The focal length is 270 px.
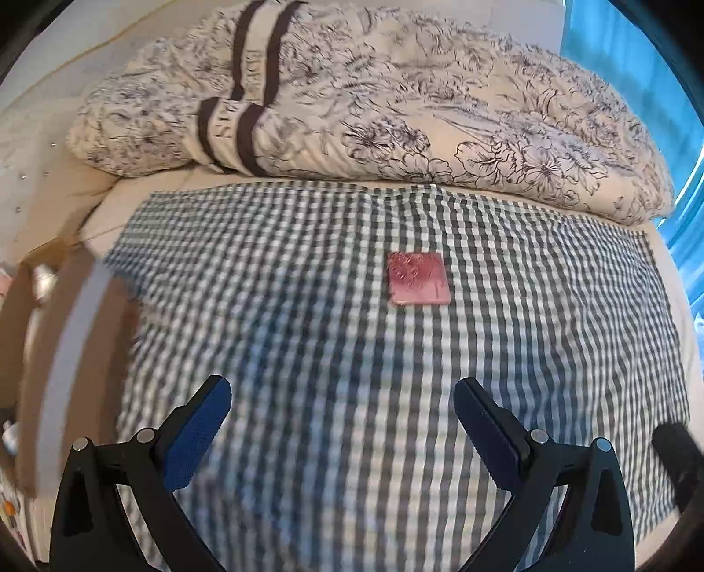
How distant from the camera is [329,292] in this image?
284mm

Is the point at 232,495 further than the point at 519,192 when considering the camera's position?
No

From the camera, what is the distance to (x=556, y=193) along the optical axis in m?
0.305

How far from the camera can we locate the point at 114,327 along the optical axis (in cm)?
22.2

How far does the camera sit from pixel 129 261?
326mm

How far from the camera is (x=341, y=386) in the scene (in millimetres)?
230

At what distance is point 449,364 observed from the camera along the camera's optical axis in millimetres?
233

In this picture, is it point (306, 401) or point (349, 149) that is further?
point (349, 149)

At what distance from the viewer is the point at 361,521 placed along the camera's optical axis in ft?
0.552

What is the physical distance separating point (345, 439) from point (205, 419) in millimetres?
155

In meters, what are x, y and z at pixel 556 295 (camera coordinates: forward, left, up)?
(0.256, -0.262, 0.006)

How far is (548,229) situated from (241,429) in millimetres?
454

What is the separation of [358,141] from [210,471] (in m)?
0.417

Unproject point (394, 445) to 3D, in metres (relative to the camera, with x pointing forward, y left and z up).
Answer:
(0.201, -0.044, -0.121)

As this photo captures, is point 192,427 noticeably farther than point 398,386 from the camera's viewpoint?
No

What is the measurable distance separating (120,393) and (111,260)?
9.69 inches

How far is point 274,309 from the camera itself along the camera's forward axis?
0.906ft

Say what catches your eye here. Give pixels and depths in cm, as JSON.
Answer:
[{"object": "floral duvet", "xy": [247, 110], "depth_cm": 33.5}]
